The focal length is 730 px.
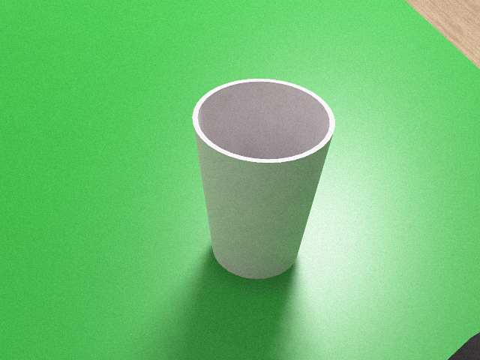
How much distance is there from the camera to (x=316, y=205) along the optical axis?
52.4 centimetres

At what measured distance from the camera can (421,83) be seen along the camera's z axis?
25.59 inches

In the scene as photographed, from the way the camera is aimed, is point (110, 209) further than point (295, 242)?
Yes

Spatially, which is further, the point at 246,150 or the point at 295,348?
the point at 246,150

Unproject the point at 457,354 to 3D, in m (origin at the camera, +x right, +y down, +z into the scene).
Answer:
(0.078, 0.062, 0.262)

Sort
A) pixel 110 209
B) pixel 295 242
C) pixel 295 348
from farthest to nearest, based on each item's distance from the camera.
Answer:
1. pixel 110 209
2. pixel 295 242
3. pixel 295 348

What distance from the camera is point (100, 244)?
1.602 ft

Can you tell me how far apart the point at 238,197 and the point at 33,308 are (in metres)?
0.146

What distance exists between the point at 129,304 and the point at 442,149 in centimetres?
28.0

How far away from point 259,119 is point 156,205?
105 mm

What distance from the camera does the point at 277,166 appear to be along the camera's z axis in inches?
15.49

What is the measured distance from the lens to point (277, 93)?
1.488ft

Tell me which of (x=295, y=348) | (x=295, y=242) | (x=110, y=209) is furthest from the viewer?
(x=110, y=209)

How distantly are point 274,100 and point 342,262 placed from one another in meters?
0.117

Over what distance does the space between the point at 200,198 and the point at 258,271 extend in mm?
87

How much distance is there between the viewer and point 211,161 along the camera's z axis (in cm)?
40.8

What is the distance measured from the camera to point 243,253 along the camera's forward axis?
45.2 cm

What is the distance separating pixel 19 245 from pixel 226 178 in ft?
0.539

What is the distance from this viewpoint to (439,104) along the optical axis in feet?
2.053

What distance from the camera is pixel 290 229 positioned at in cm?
44.1

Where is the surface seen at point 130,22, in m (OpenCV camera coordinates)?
(-0.107, -0.154, 0.716)

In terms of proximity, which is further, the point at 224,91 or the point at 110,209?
the point at 110,209

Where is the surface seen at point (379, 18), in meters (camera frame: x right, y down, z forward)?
(0.141, -0.163, 0.740)
